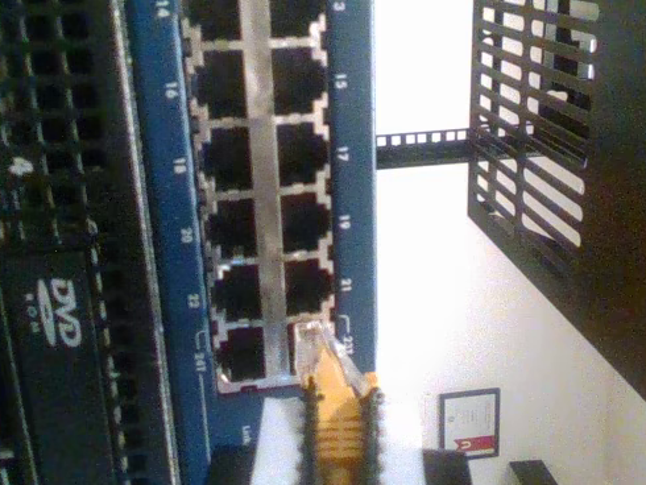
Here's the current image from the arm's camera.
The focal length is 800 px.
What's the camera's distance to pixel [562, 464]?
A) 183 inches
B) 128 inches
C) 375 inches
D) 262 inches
A)
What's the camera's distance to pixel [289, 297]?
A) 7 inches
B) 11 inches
A)
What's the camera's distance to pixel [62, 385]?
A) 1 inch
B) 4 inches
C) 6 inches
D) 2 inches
C)
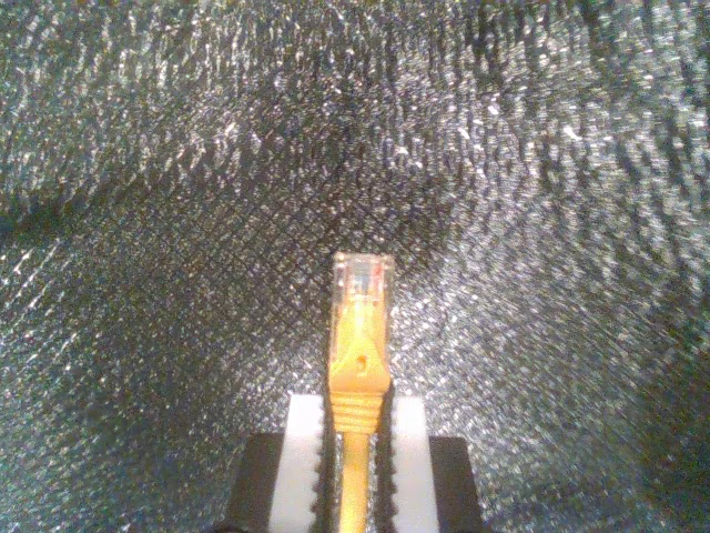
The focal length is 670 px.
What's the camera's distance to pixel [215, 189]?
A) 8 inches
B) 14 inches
B)
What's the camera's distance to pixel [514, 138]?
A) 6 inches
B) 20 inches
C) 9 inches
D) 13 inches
D)
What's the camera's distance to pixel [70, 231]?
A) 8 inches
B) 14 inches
B)
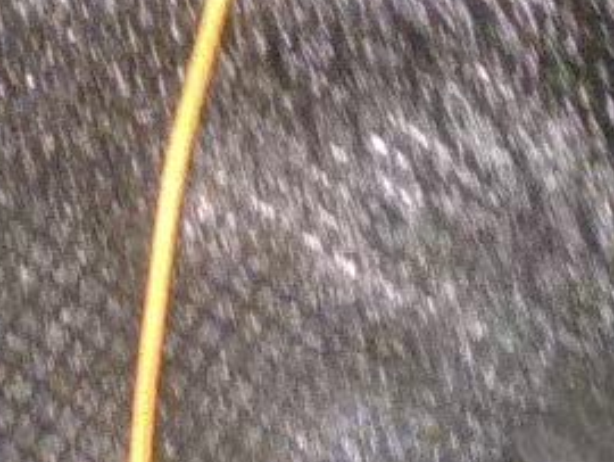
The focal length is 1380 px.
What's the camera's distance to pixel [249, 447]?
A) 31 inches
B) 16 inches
B)
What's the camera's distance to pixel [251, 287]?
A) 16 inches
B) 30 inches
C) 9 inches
A)
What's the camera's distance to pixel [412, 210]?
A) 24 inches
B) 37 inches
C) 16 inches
C)
